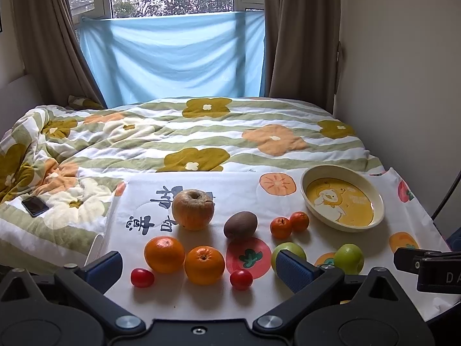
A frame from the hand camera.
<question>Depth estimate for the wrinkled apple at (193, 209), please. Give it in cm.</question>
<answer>39 cm</answer>
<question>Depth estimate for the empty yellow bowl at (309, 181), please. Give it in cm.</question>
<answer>49 cm</answer>
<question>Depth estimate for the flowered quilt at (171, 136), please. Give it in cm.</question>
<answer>112 cm</answer>
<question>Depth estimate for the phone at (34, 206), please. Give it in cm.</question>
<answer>78 cm</answer>
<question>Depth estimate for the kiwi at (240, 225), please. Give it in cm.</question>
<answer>39 cm</answer>
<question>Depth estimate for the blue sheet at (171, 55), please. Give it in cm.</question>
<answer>148 cm</answer>
